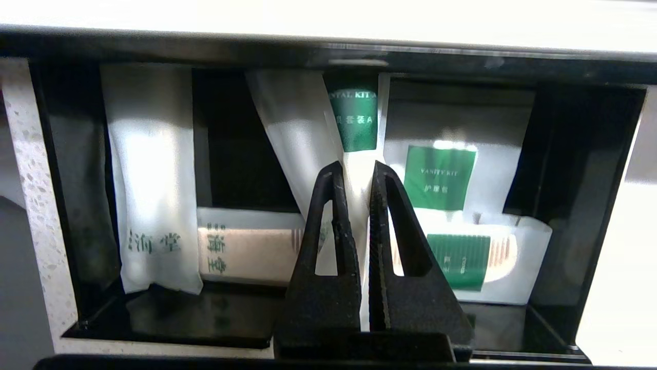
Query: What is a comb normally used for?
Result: It is used to tidy and untangle hair.
Query: Quick sanity check: the drawer at x=580, y=216 more than 10 inches out from the camera?
Result: no
Query: What is the distance between the camera and the spot at pixel x=223, y=217?
Result: 6.2 inches
Query: Give me the range from the camera to the spot at pixel x=59, y=138.
Result: 4.9 inches
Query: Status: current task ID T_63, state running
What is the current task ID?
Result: T_63
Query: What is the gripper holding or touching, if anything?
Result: Its black fingers are around a slim white packet with a green end.
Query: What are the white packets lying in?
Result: A black tray or box
Query: How far is the drawer at x=580, y=216 from the spot at pixel x=59, y=138?
Result: 8.0 inches
